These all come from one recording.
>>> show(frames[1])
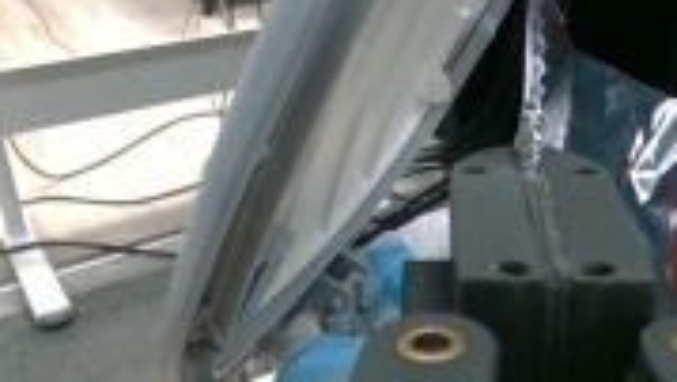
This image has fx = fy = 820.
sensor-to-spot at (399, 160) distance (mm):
286
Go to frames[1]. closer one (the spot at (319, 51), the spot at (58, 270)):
spot at (319, 51)
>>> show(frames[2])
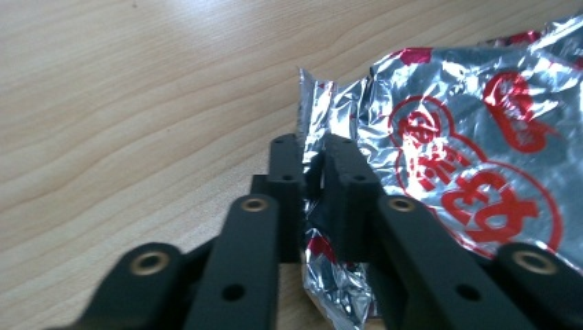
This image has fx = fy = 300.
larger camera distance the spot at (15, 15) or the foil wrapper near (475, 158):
spot at (15, 15)
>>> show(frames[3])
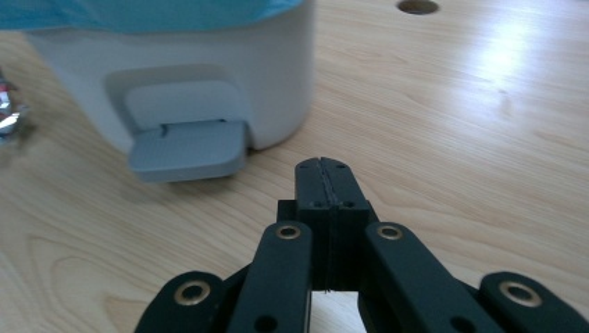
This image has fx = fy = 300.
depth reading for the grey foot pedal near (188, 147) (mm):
176
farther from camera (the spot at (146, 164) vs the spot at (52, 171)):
spot at (52, 171)
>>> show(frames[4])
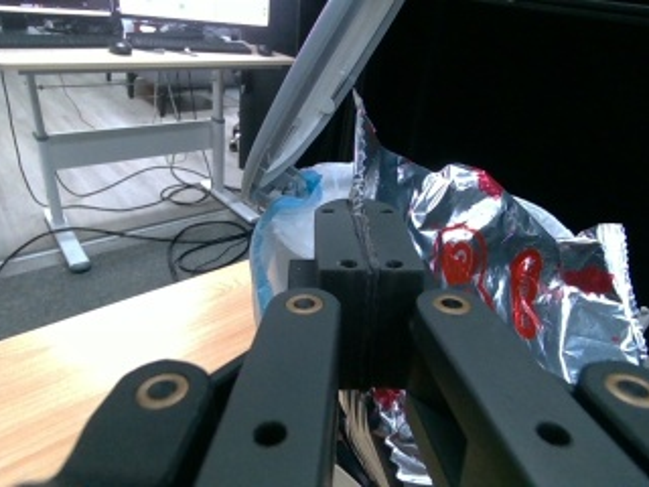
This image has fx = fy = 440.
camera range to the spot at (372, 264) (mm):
90
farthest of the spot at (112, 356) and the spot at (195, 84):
spot at (195, 84)
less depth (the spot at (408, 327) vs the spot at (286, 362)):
spot at (286, 362)
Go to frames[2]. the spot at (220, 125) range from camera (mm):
127
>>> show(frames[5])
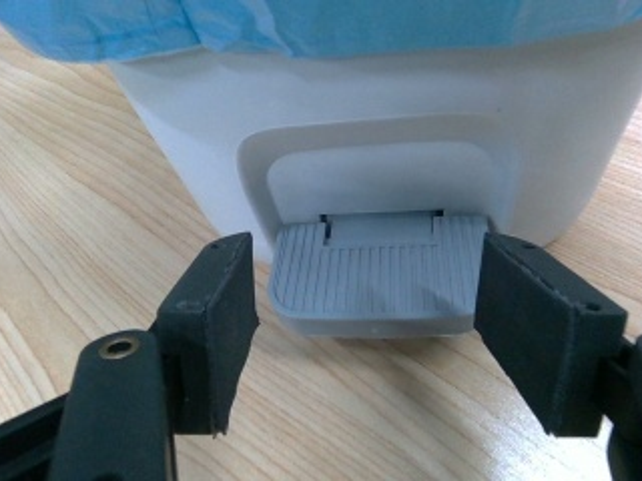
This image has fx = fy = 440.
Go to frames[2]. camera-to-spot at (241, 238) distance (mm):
63
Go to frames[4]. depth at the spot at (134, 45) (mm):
1546
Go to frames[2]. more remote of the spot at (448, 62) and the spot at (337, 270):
spot at (448, 62)
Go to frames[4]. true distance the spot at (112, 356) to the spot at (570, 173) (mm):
1153
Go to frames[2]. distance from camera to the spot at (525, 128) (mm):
97
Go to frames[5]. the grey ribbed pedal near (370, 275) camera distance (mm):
130
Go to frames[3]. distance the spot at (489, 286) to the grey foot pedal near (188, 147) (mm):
158
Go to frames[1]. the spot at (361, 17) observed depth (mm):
118
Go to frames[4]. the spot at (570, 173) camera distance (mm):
1154
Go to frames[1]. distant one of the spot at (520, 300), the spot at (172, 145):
spot at (172, 145)
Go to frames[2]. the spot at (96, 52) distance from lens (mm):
151
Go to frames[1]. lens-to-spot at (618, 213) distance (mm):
99
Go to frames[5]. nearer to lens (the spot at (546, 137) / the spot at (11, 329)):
spot at (546, 137)
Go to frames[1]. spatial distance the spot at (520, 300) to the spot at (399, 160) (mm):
202
